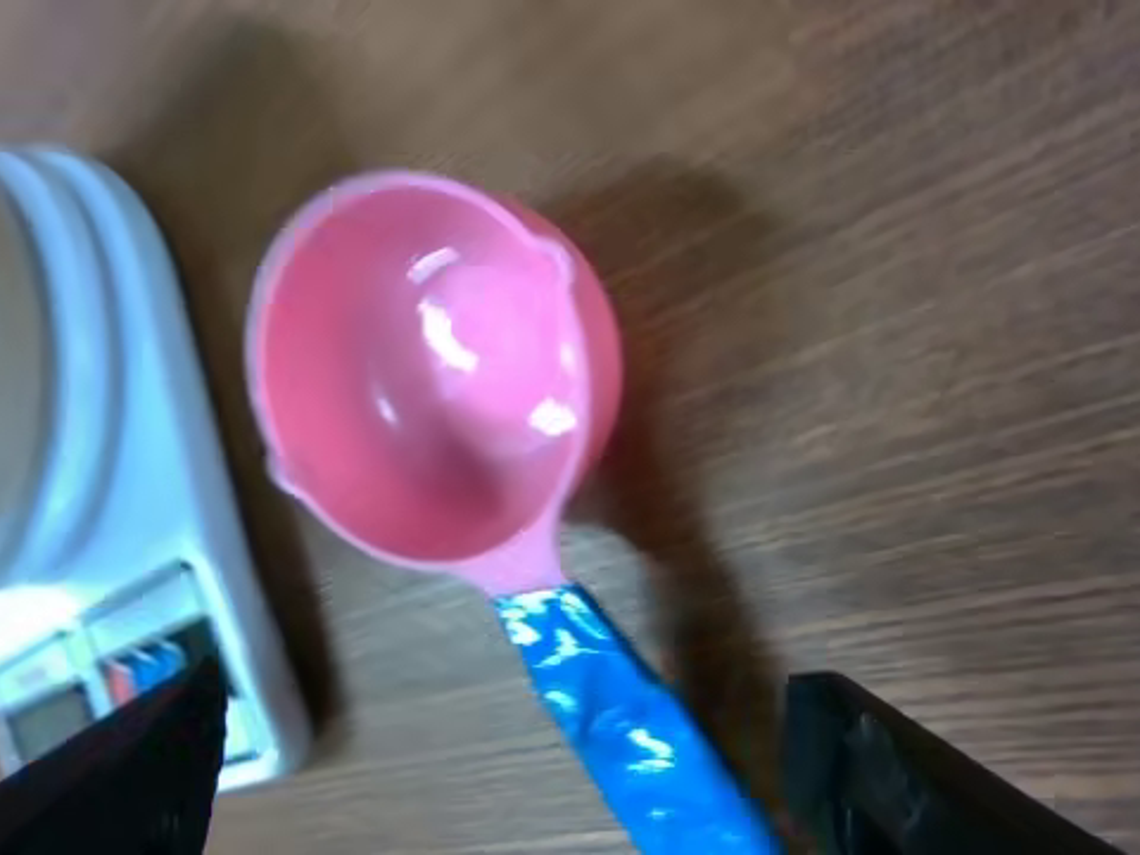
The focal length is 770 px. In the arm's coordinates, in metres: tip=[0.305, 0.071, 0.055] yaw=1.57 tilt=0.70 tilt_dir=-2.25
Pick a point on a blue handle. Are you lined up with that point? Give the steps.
Blue handle: at (618, 732)
Spot straight below the gripper: (701, 604)
Error right in the image: about -0.007 m
Error up in the image: about -0.019 m
Image right, in the arm's axes = (cos(yaw), sin(yaw)) = (cos(1.57), sin(1.57)) = (0.001, 1.000)
Image up, in the arm's axes = (-sin(yaw), cos(yaw)) = (-1.000, 0.001)
Move = error right * image right + error up * image up = -0.007 * (0.001, 1.000) + (-0.019) * (-1.000, 0.001) = (0.019, -0.007) m
Target = tip + move = (0.305, 0.071) + (0.019, -0.007) = (0.324, 0.064) m
Length of the move = sqrt(0.019^2 + (-0.007)^2) = 0.02025 m
Lined up (within 0.02 m)? 0.02025 >= 0.02, so no
